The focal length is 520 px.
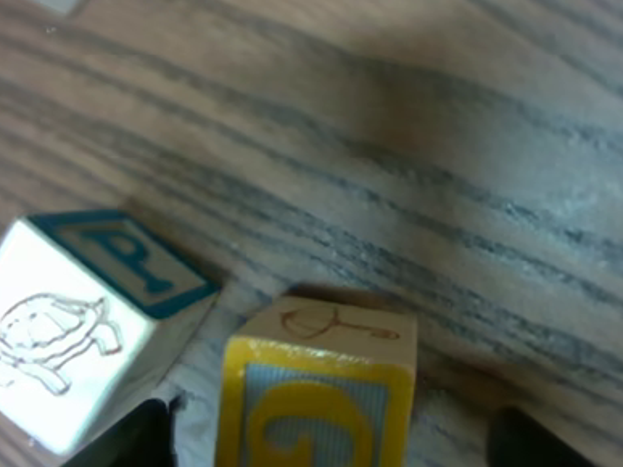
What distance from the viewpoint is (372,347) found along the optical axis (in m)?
0.08

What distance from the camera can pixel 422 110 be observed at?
0.10m

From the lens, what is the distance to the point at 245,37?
0.11 metres

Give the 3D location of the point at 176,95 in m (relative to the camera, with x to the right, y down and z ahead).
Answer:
(-0.028, -0.029, 0.112)

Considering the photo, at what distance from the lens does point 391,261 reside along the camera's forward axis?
105 mm

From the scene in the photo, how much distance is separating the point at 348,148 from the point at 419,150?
14 mm

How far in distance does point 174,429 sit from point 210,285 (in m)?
0.04

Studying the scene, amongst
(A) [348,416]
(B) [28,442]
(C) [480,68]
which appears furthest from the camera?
(B) [28,442]

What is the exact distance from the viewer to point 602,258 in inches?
3.80

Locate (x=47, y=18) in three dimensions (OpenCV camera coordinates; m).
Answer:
(-0.057, -0.047, 0.117)

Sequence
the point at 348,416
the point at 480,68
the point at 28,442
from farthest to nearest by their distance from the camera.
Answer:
the point at 28,442 > the point at 480,68 > the point at 348,416

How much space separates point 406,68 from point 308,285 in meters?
0.05

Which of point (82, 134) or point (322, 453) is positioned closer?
point (322, 453)

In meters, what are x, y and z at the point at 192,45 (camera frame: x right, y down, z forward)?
(-0.025, -0.039, 0.111)

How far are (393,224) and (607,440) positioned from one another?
6.0cm

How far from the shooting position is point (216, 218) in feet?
0.37

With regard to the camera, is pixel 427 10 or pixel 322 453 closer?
pixel 322 453

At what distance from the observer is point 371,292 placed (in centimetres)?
10.7

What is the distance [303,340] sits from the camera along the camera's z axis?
8.2 centimetres

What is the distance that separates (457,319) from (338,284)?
0.083ft

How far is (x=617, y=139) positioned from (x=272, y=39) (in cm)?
7.0

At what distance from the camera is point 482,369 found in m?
0.10

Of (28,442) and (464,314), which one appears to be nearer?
(464,314)
